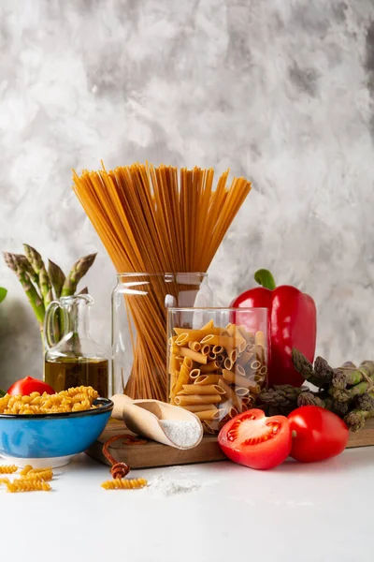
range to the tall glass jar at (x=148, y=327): 72.6 cm
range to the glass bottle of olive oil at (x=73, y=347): 76.3 cm
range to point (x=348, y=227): 101.7 cm
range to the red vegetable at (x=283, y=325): 75.3 cm
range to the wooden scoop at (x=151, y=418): 62.7 cm
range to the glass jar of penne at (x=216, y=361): 65.2 cm
